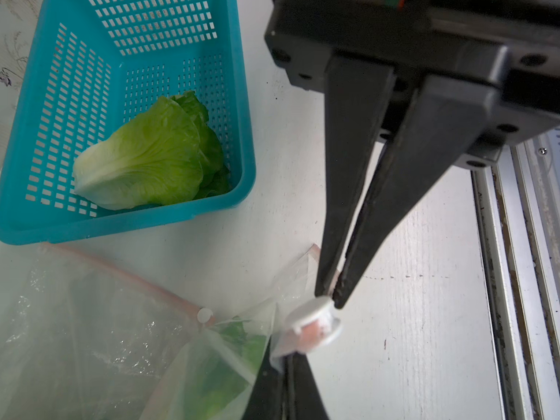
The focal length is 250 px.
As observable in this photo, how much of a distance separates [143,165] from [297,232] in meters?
0.195

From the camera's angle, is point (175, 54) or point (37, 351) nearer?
point (37, 351)

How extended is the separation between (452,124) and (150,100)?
0.450 m

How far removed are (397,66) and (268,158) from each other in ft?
0.967

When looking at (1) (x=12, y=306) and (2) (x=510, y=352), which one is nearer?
(2) (x=510, y=352)

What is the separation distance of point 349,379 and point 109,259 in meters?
0.331

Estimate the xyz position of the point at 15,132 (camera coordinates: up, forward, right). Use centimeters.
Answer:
(8.1, 27.7, -29.2)

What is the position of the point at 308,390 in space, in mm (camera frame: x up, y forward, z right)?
(-45, 66, 8)

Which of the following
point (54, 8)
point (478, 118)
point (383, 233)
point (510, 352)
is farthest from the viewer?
point (54, 8)

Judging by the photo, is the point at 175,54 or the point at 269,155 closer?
the point at 269,155

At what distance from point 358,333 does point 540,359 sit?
0.196 m

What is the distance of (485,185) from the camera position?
1.057ft

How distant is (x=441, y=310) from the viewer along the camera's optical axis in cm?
28.6

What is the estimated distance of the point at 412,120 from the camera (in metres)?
0.073

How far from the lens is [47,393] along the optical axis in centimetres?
29.7

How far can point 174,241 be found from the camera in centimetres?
33.7

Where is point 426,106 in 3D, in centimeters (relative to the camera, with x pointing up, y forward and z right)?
(2.9, 7.0, 4.3)

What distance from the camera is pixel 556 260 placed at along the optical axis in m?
0.288

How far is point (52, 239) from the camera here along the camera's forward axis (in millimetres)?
238

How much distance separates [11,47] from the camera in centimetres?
43.2

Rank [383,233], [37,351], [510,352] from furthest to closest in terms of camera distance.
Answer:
[37,351] > [510,352] > [383,233]

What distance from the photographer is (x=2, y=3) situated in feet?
1.362

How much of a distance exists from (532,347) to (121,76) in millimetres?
677
